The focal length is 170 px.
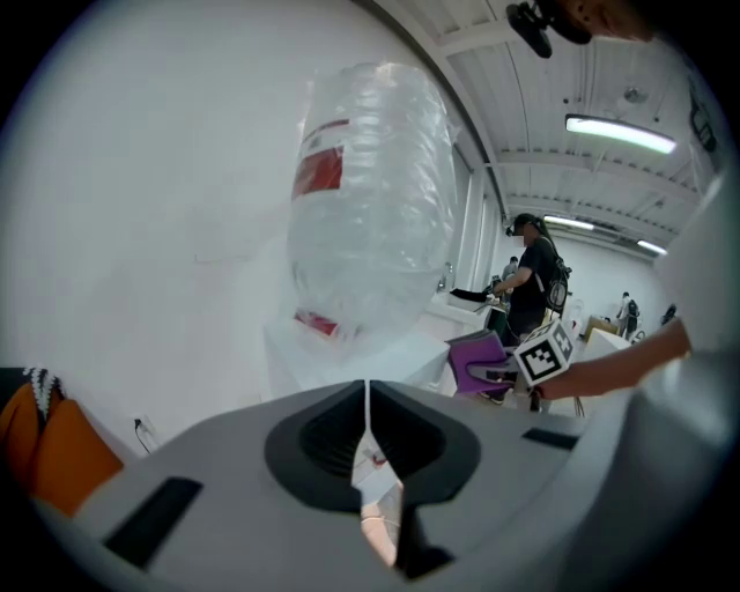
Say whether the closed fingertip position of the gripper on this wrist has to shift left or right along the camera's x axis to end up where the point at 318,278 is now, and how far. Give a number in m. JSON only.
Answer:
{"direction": "left", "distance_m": 0.071}

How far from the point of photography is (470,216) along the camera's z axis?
89.21 inches

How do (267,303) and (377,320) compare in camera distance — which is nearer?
(377,320)

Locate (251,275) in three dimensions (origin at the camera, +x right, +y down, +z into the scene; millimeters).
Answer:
(-375, -65, 500)

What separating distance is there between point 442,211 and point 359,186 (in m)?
0.113

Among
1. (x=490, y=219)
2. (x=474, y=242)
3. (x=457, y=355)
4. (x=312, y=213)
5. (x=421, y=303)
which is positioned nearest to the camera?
(x=312, y=213)

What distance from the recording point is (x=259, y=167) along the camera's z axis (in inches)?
16.71

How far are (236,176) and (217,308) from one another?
1.336 ft

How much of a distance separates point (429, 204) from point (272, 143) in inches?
23.39

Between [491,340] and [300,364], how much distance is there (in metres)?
0.336

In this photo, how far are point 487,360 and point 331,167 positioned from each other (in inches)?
15.94

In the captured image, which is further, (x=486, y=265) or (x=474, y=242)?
(x=486, y=265)

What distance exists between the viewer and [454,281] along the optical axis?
8.030 ft

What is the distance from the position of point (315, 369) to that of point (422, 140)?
32.7 centimetres

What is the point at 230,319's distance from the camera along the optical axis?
0.477m

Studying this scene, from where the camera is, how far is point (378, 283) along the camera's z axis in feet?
0.653

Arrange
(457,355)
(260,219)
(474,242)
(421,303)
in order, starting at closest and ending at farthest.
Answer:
(421,303)
(457,355)
(260,219)
(474,242)

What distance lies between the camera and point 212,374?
45.1cm

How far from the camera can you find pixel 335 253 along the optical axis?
0.649 feet

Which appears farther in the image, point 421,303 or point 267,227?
point 267,227

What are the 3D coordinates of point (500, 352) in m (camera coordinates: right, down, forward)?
(0.246, 0.105, 0.273)

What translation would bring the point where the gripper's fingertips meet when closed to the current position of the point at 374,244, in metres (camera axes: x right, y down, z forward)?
(-0.002, -0.110, 0.079)

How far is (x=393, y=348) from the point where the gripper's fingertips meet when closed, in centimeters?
18.3

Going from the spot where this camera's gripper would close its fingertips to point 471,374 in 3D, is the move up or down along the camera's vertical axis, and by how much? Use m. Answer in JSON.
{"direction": "down", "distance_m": 0.106}

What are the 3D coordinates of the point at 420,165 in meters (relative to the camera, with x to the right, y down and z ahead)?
(0.064, -0.161, 0.182)

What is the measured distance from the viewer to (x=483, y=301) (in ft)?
4.569

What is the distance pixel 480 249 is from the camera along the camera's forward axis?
8.931 ft
